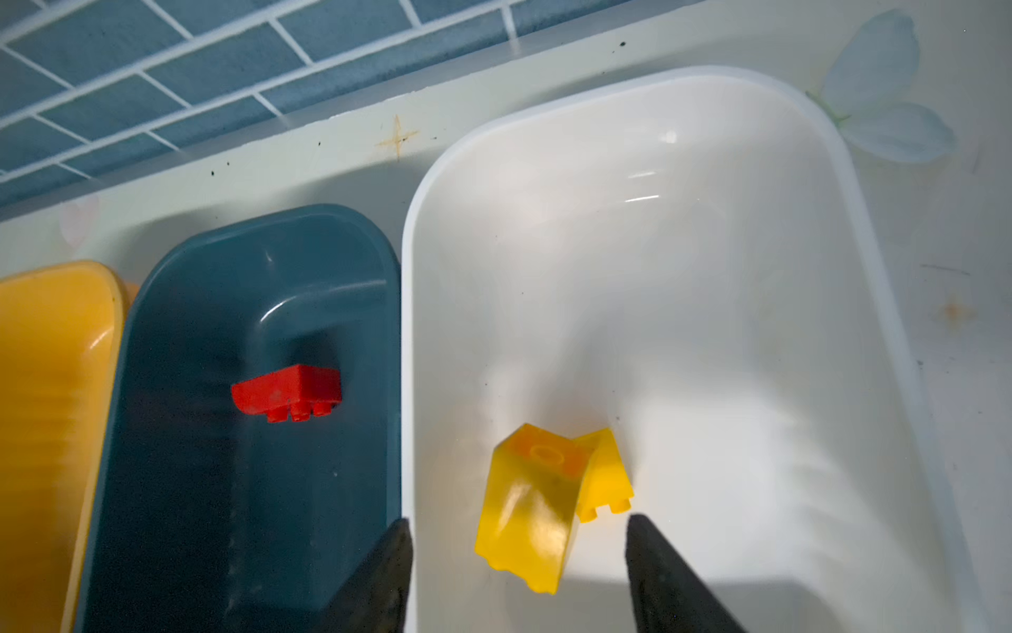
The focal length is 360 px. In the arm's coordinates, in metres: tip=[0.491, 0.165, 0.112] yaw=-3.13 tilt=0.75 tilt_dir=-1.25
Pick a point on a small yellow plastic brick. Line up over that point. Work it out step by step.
Small yellow plastic brick: pixel (528, 510)
Spot straight below the gripper: (538, 502)
Gap right in the picture ≈ -0.004 m
Gap up in the picture ≈ -0.003 m
Picture right, in the arm's axes = (cos(yaw), sin(yaw)) = (cos(-3.13), sin(-3.13)) = (-1.000, -0.012)
Picture up, in the arm's axes = (-sin(yaw), cos(yaw)) = (0.012, -1.000)
Move = gap right * picture right + gap up * picture up = -0.004 * (-1.000, -0.012) + (-0.003) * (0.012, -1.000) = (0.004, 0.003) m
Goal = tip + move = (0.491, 0.165) + (0.004, 0.003) = (0.495, 0.168) m
Length of the move = sqrt(0.004^2 + 0.003^2) = 0.005 m
Already lined up (within 0.02 m)? 0.005 < 0.02, so yes
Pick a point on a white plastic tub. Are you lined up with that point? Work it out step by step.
White plastic tub: pixel (712, 247)
Spot straight below the gripper: (538, 502)
Gap right in the picture ≈ 0.082 m
Gap up in the picture ≈ 0.107 m
Picture right, in the arm's axes = (cos(yaw), sin(yaw)) = (cos(-3.13), sin(-3.13)) = (-1.000, -0.012)
Picture up, in the arm's axes = (-sin(yaw), cos(yaw)) = (0.012, -1.000)
Move = gap right * picture right + gap up * picture up = 0.082 * (-1.000, -0.012) + 0.107 * (0.012, -1.000) = (-0.081, -0.108) m
Goal = tip + move = (0.491, 0.165) + (-0.081, -0.108) = (0.410, 0.057) m
Length of the move = sqrt((-0.081)^2 + (-0.108)^2) = 0.135 m
Lined up (within 0.02 m)? 0.135 >= 0.02, so no
